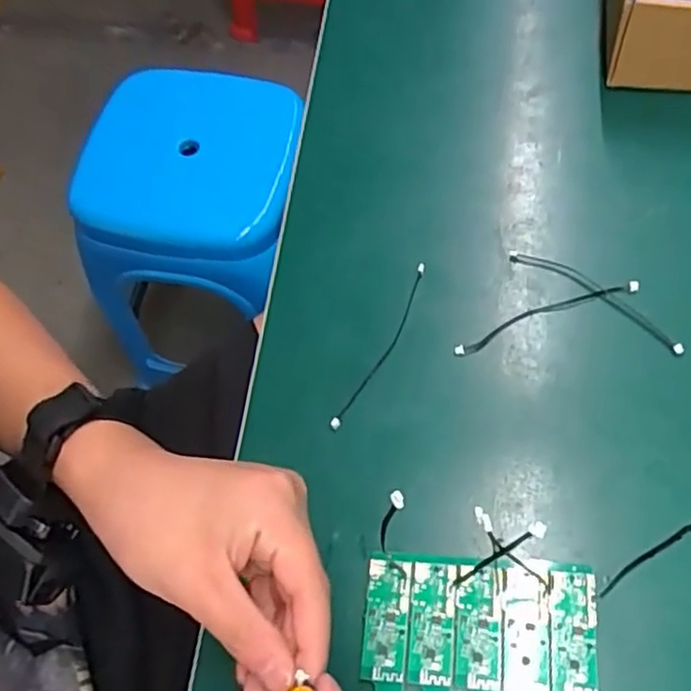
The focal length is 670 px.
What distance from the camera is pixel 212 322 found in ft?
4.144

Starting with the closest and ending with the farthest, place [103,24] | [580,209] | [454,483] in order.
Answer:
1. [454,483]
2. [580,209]
3. [103,24]

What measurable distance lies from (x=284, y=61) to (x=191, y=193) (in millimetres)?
843

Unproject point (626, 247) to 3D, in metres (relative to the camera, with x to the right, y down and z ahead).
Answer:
(0.188, -0.065, 0.437)

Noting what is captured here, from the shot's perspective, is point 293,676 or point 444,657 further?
point 444,657

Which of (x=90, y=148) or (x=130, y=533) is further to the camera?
(x=90, y=148)

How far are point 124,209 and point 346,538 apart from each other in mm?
609

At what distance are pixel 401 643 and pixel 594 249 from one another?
0.915ft

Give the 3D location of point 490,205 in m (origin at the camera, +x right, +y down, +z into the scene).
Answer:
(0.103, -0.098, 0.470)

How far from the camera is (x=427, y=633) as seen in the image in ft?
1.113

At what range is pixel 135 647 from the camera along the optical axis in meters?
0.514

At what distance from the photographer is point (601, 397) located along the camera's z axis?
1.296ft

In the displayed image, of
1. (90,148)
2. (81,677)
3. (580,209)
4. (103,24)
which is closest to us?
(81,677)

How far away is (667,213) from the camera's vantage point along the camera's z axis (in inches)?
17.74

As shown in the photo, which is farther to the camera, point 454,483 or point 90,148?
point 90,148

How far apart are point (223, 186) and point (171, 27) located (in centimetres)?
95.6

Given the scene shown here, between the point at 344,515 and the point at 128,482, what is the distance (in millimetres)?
133

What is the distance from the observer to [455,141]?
50.5cm

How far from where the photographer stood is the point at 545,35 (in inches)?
21.48

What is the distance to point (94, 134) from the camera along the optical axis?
0.891m

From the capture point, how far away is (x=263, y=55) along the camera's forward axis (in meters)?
1.597

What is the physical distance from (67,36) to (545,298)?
5.158 feet

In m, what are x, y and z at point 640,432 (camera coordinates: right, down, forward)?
(0.176, 0.052, 0.382)
